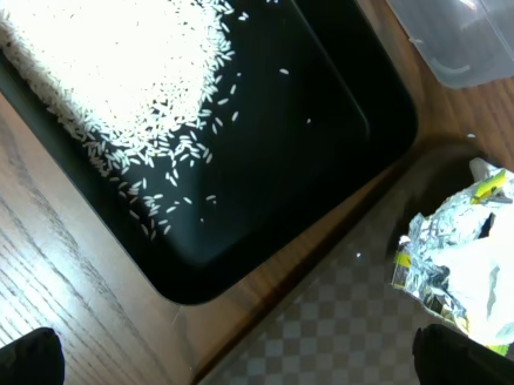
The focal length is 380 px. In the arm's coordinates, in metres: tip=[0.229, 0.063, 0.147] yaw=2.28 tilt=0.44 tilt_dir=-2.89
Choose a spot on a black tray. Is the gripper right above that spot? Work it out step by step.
Black tray: pixel (292, 164)
Going straight down, the gripper lands at: (186, 247)
Offset right in the picture ≈ 0.070 m
Offset up in the picture ≈ 0.054 m
Picture right, in the arm's axes = (cos(yaw), sin(yaw)) = (cos(2.28), sin(2.28)) = (-0.651, 0.759)
Picture up, in the arm's axes = (-sin(yaw), cos(yaw)) = (-0.759, -0.651)
Move = offset right · picture right + offset up · picture up = 0.070 · (-0.651, 0.759) + 0.054 · (-0.759, -0.651) = (-0.087, 0.018) m
Goal = tip + move = (0.229, 0.063) + (-0.087, 0.018) = (0.142, 0.081) m
Length of the move = √((-0.087)² + 0.018²) = 0.089 m
Lined up (within 0.02 m)? 0.089 ≥ 0.02, so no
